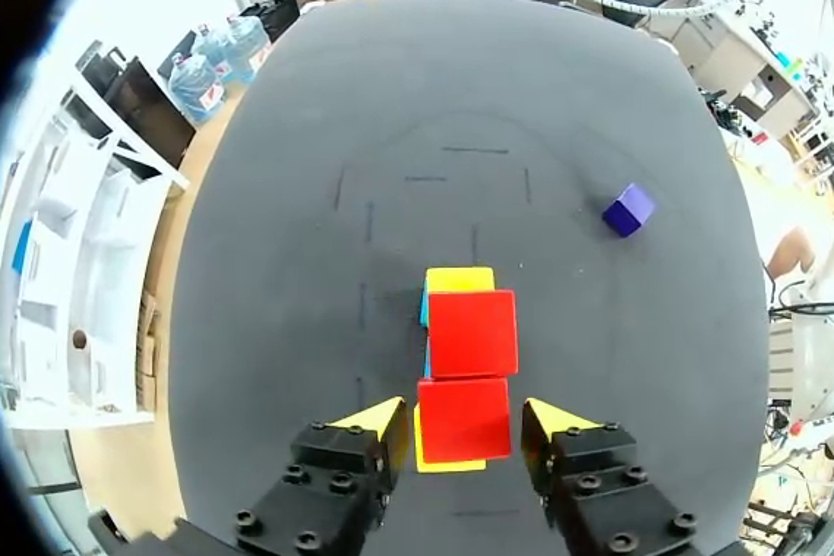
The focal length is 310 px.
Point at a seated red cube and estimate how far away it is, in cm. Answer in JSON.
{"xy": [473, 324], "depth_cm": 10.5}
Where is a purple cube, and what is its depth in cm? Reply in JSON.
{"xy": [632, 207], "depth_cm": 22.0}
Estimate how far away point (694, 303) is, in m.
0.24
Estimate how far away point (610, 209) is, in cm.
23.5
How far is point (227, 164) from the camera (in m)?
0.24
